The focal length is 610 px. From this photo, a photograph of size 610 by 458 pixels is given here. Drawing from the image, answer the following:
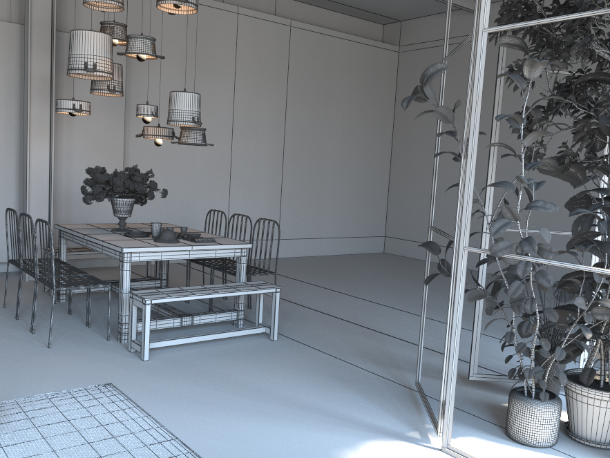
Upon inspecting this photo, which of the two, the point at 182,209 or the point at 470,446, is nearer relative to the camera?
the point at 470,446

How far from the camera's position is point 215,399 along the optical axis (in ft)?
12.8

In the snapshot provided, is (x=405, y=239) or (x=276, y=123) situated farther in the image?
(x=405, y=239)

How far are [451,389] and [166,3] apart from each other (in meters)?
4.47

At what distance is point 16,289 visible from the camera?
6.69 m

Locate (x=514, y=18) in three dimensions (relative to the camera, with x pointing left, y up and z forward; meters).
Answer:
(-1.35, 1.35, 3.96)

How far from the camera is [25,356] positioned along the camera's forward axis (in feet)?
14.8

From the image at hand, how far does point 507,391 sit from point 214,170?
603 centimetres

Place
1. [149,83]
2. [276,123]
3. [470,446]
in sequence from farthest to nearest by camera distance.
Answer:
1. [276,123]
2. [149,83]
3. [470,446]

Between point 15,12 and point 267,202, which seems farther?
point 267,202

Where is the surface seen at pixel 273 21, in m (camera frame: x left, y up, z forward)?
(0.50, 3.26, 9.66)

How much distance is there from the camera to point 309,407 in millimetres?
3877

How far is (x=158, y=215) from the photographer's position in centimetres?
882

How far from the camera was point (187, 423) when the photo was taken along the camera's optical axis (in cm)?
353

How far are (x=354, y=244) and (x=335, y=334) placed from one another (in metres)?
5.72

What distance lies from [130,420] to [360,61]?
28.3 ft

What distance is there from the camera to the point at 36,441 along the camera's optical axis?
3.19 m

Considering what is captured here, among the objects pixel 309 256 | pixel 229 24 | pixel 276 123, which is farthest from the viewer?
pixel 309 256

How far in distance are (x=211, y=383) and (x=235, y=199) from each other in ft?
18.5

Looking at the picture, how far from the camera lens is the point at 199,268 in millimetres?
8768

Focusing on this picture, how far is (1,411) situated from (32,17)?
5.02 meters

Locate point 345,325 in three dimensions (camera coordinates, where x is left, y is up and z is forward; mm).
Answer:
(-395, -946, 6022)

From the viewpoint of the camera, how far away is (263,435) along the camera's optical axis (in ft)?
11.2
